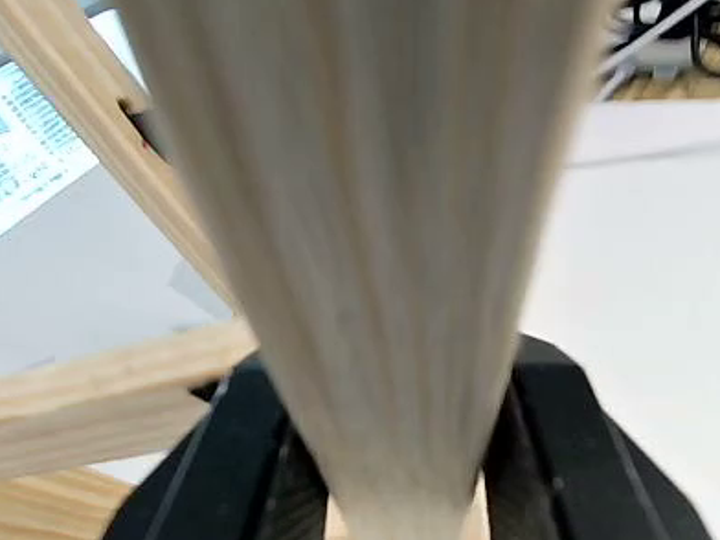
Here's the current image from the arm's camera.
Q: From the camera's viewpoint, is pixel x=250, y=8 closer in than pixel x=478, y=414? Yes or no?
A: yes
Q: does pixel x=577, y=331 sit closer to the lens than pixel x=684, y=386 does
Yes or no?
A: no
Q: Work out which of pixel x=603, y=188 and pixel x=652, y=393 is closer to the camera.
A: Pixel x=652, y=393 is closest.
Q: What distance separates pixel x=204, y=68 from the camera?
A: Approximately 1.7 inches.
